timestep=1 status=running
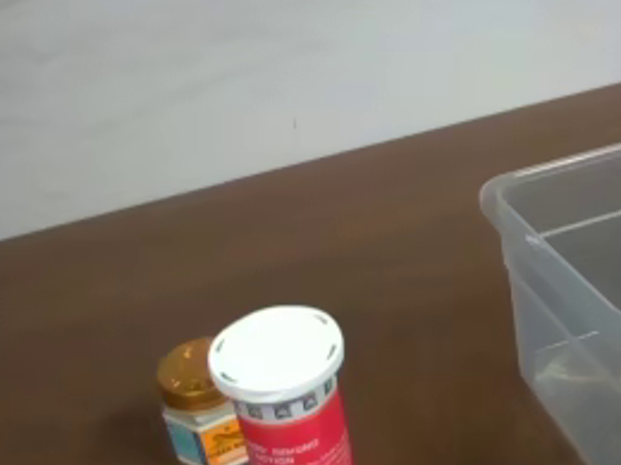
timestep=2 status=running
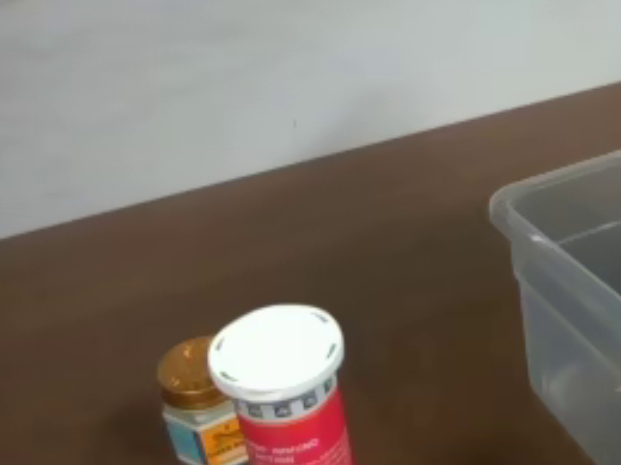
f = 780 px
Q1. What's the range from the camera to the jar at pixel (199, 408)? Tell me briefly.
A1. 0.336 m, roughly.

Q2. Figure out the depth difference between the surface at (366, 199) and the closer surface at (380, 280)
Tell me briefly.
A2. The surface at (366, 199) is farther by 0.102 m.

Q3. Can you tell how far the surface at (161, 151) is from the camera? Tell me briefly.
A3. The surface at (161, 151) sits about 0.622 m away.

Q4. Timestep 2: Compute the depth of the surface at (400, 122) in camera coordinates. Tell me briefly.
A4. I'd say 0.659 m.

